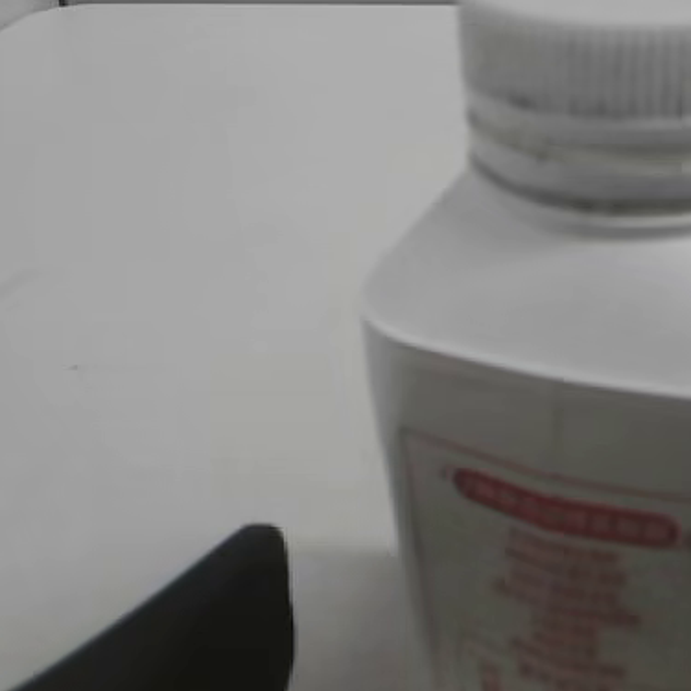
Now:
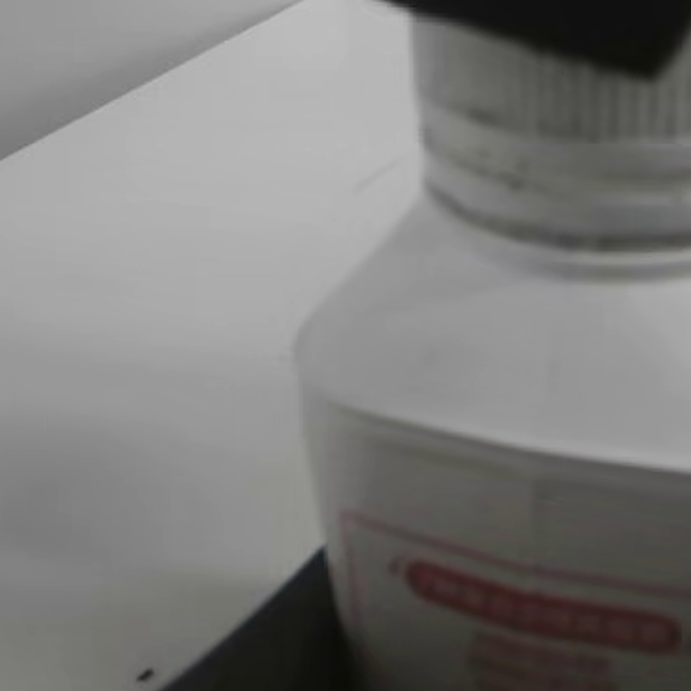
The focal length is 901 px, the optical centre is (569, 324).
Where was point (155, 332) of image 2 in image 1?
out of view
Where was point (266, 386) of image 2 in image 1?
out of view
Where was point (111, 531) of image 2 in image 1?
out of view
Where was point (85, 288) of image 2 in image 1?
out of view
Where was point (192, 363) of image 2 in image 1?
out of view
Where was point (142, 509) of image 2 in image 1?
out of view
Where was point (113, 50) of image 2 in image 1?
out of view
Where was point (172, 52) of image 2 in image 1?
out of view
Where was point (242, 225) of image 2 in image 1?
out of view
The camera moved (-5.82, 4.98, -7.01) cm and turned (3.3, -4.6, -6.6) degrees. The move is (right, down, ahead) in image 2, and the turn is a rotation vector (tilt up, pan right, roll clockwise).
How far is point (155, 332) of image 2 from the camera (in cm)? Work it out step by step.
Same point in image 1: out of view, so can't triangulate
Depth ≈ 27.5 cm
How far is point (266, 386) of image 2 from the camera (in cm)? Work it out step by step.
Same point in image 1: out of view, so can't triangulate
Depth ≈ 25.6 cm
